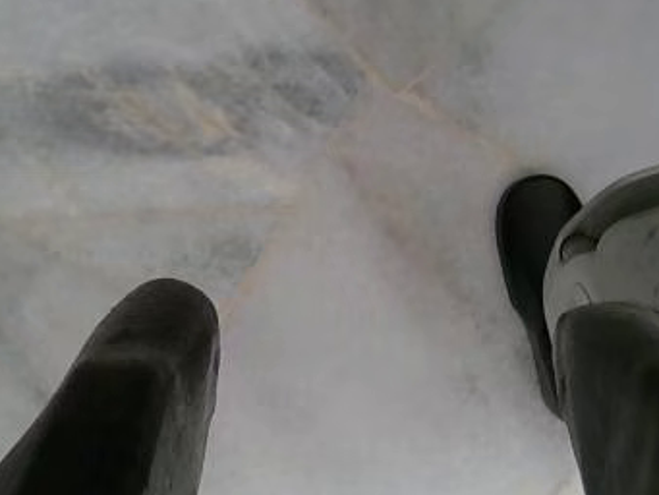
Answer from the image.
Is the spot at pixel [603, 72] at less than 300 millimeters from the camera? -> No.
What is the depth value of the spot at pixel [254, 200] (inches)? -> Approximately 24.8 inches.
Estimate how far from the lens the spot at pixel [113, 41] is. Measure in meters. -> Roughly 0.635 meters.
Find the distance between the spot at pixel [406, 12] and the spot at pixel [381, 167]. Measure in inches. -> Estimated: 4.6 inches.
